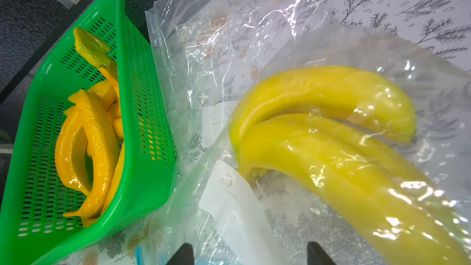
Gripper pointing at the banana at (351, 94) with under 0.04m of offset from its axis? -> No
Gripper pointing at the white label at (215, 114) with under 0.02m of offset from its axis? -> No
